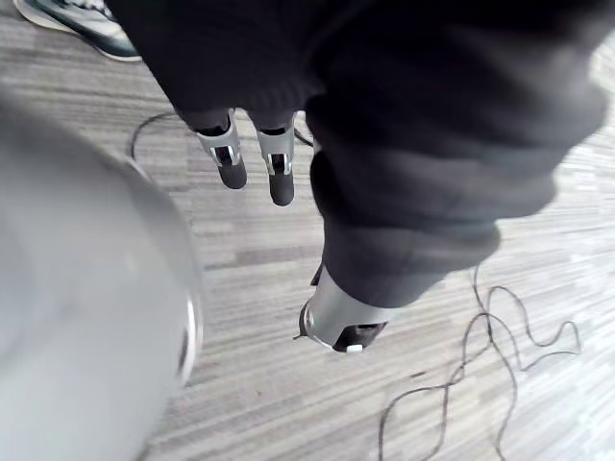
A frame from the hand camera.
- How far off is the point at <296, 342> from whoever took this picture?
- 67.5 centimetres
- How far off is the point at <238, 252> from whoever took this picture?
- 64.6 centimetres
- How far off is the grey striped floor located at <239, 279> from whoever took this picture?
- 63.9 centimetres
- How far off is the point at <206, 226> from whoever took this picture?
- 62.5 centimetres
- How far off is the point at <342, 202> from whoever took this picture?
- 7.0 centimetres
